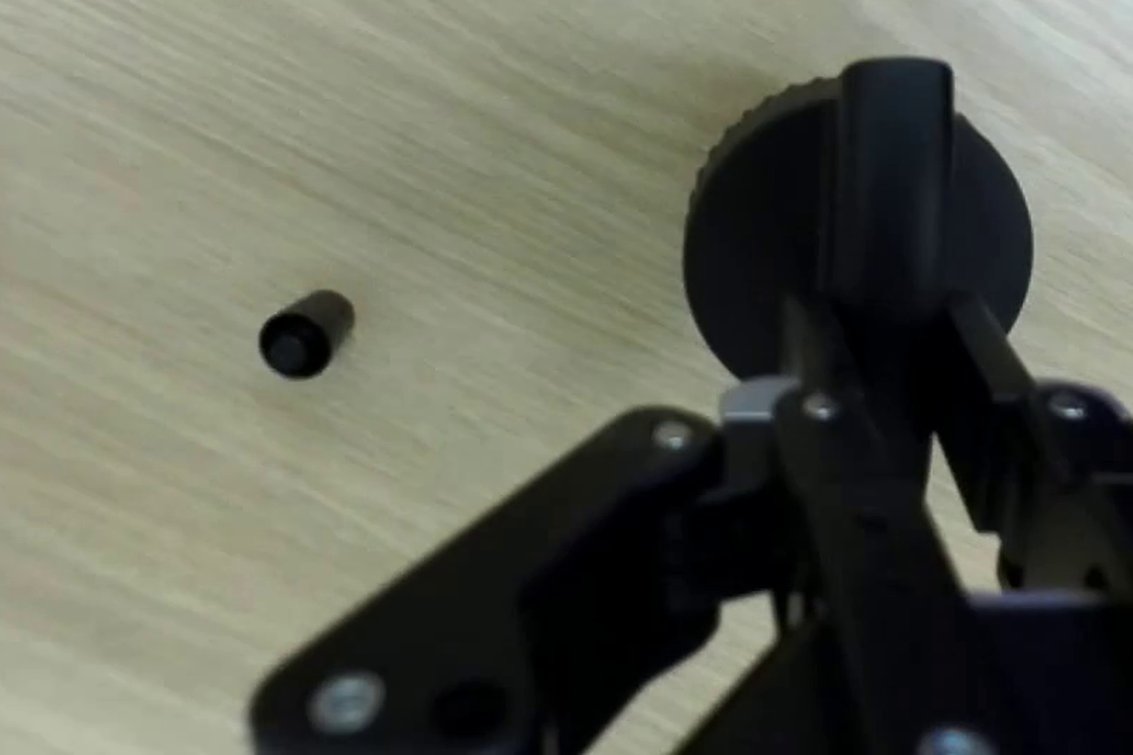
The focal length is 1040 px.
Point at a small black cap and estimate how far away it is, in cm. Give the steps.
Position in the image: (304, 332)
Endpoints: (271, 368), (342, 297)
Size in the image = sqrt((342 - 271)**2 + (368 - 297)**2) = 100 px
Actual size ~ 2.6 cm
Depth = focal length * actual size / size in the image = 1040 * 2.6 / 100 = 27.0 cm
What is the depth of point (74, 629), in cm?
30.6
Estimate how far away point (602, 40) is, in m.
0.257
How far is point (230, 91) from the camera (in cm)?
26.0
